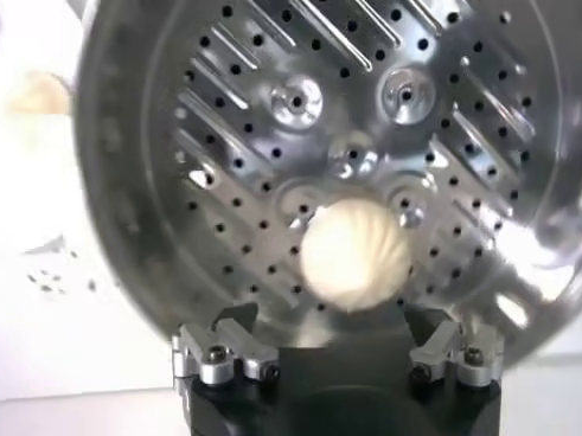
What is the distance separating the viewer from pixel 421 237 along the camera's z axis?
0.918 ft

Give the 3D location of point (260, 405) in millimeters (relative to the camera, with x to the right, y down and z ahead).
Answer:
(-10, 64, 132)

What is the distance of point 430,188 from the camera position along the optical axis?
26.9 cm

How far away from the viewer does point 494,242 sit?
27.8cm

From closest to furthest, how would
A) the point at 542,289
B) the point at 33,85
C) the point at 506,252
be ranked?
the point at 542,289 < the point at 506,252 < the point at 33,85

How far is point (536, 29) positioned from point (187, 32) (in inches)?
8.59

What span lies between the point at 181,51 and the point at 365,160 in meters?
0.139

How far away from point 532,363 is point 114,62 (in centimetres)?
55.5

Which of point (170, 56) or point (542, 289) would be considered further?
point (170, 56)

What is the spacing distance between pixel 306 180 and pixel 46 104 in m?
0.273

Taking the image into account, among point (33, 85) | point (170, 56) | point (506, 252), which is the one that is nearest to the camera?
point (170, 56)

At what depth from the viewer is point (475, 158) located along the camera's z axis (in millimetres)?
261

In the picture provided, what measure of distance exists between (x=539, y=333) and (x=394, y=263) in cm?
9.4

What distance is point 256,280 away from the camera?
0.302 m

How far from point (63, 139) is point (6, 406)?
15.30 inches

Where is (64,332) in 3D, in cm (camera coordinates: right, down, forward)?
(-28.2, 14.3, 49.9)

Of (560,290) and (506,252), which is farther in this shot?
(506,252)

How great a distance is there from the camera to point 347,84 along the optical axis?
0.828 ft

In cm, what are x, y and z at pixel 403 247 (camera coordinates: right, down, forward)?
(7.4, 1.9, 25.0)

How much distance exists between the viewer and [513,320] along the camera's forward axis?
0.749 feet

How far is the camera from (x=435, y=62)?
0.804ft

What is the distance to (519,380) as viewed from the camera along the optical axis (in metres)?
0.488
